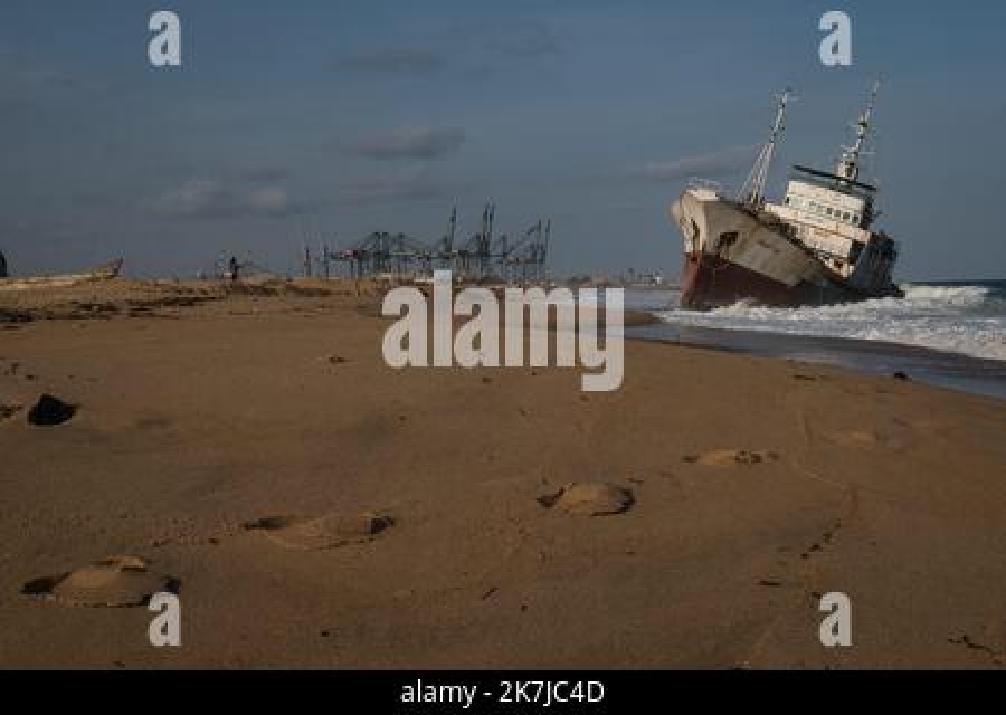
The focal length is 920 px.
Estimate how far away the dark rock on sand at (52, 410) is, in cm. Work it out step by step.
Edge pixels: (28, 410), (77, 410)
Physical span ≈ 33.4 cm
Span in pixels = 77 - 28 = 49 px
Distance from the camera = focal length × physical span / span in pixels = 920 × 33.4 / 49 = 627.1 cm
